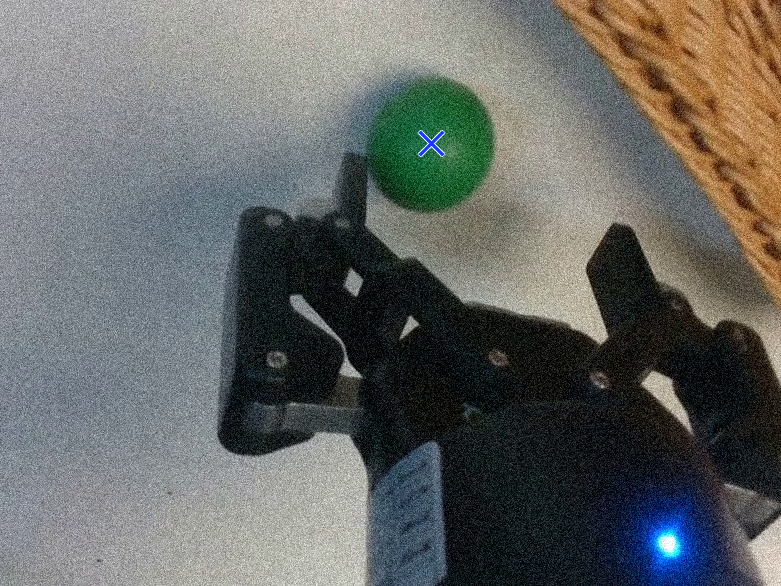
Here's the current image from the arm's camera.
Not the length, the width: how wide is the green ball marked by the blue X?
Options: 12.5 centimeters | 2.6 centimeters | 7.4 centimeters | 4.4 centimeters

4.4 centimeters

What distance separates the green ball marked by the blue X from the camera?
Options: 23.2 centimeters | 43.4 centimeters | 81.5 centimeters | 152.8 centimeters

23.2 centimeters

